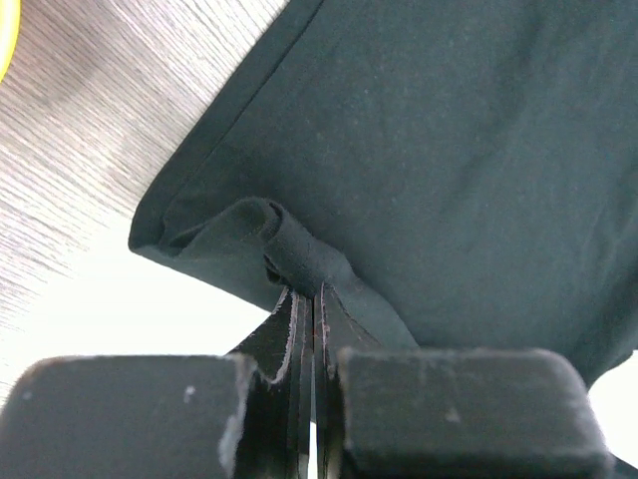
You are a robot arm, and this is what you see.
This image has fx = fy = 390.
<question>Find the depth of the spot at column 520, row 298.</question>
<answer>37.3 centimetres</answer>
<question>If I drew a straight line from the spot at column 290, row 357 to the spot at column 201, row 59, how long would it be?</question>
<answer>16.2 centimetres</answer>
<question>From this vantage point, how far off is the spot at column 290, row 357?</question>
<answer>7.8 centimetres</answer>
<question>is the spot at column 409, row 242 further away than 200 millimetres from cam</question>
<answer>Yes</answer>
